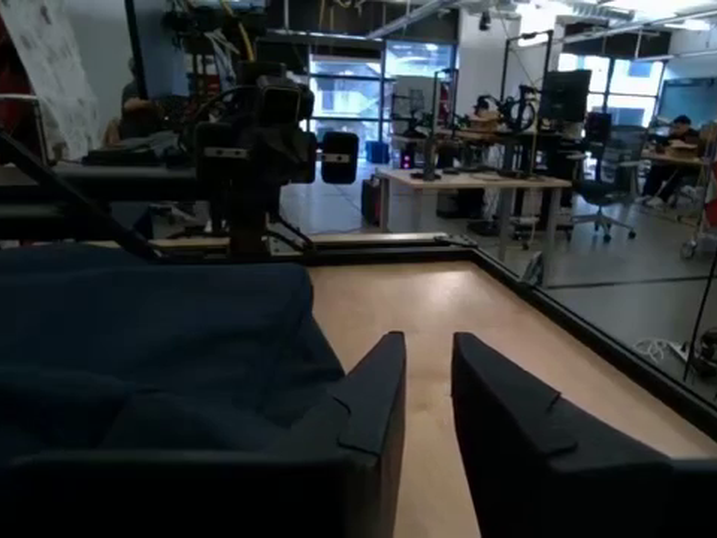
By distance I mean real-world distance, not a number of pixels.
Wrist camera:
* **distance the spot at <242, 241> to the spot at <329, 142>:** 23 cm.
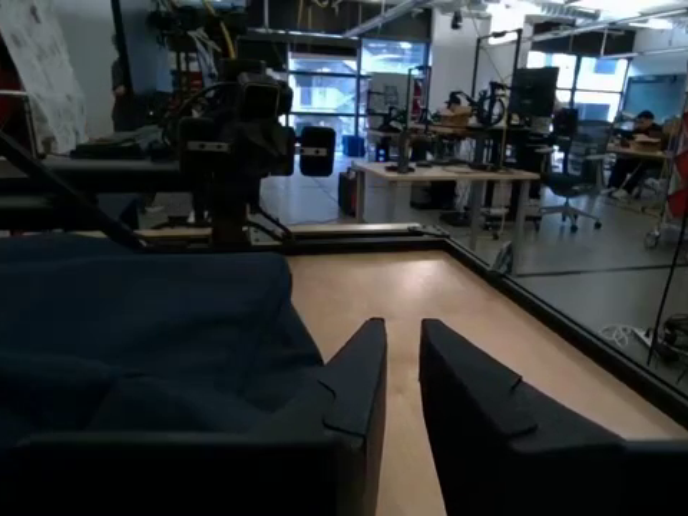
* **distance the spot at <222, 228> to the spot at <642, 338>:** 255 cm.
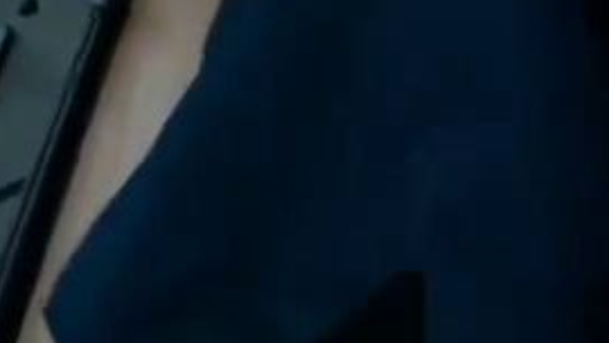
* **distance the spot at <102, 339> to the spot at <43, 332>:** 22 cm.
